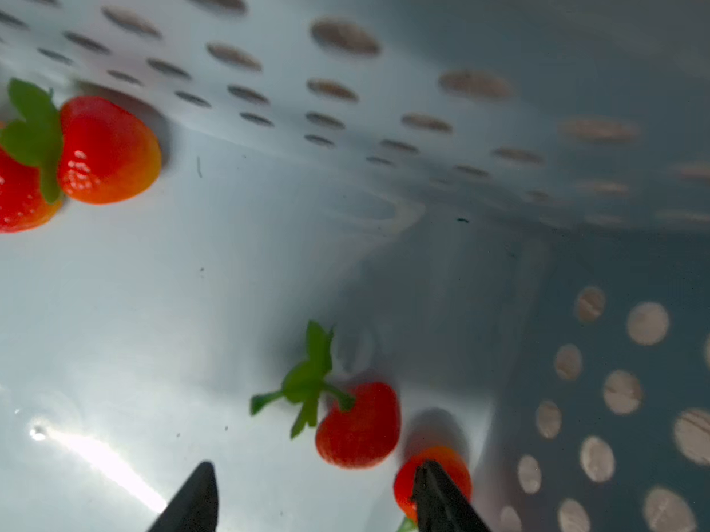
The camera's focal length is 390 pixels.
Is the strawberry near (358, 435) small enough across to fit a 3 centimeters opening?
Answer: yes
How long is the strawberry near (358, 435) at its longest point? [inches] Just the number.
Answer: 1
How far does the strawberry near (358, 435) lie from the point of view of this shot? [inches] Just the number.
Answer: 5
